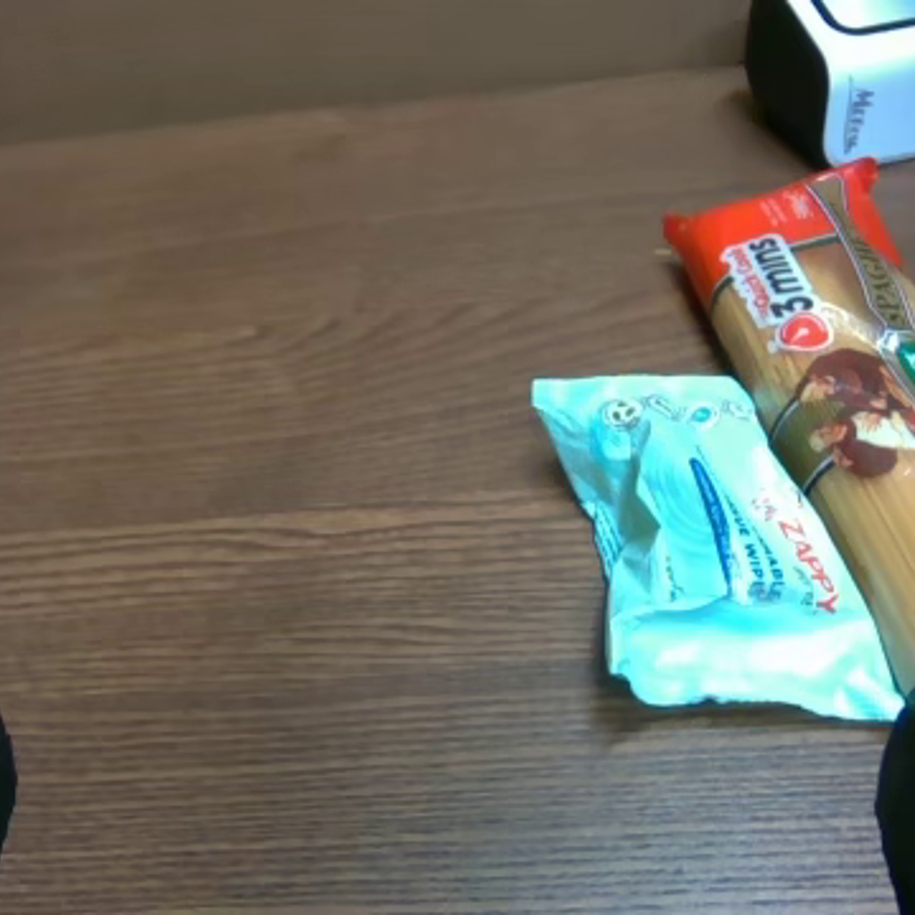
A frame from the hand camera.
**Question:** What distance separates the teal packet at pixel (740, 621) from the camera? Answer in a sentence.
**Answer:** Along the camera's viewing axis, the teal packet at pixel (740, 621) is 23.5 cm out.

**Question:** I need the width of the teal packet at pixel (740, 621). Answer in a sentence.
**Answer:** To fit around the teal packet at pixel (740, 621), the fingers should spread 6.5 cm.

